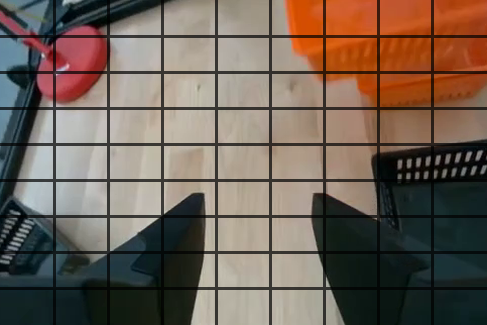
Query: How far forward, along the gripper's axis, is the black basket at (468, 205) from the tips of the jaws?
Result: ~0.140m
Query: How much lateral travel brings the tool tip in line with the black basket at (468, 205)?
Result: 0.187m right
